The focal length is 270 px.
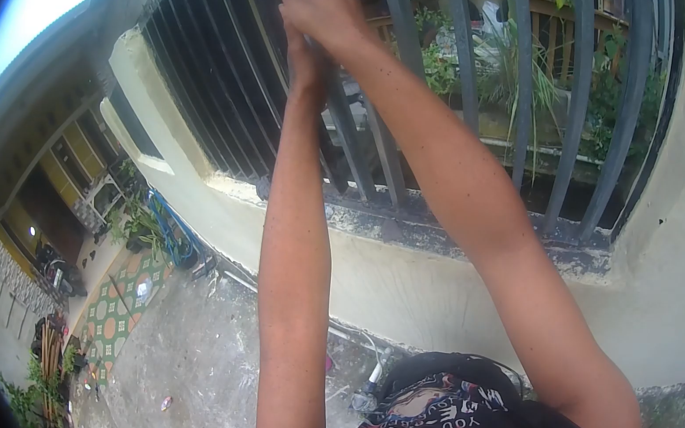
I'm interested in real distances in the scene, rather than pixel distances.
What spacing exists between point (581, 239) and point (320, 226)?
0.38 m

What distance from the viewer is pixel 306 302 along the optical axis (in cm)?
26.8

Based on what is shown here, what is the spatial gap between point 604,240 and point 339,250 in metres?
0.52

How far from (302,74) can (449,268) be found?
1.207 ft

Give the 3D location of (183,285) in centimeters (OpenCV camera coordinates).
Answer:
(-181.0, 80.8, 260.3)

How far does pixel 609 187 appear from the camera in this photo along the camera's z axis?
20.6 centimetres

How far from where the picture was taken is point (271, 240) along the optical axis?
0.922ft

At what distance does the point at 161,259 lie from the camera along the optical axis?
9.123 feet

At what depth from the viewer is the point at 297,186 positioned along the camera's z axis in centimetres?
28.9

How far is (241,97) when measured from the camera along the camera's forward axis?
0.47 metres

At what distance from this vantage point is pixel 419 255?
1.452 feet

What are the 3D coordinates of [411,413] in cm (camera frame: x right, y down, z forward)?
(8.8, 28.6, 30.0)

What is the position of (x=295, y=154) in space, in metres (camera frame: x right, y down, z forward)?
(-0.053, -0.065, 0.293)

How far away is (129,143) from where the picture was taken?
1.78 metres

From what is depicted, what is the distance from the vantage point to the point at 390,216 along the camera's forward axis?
1.625ft
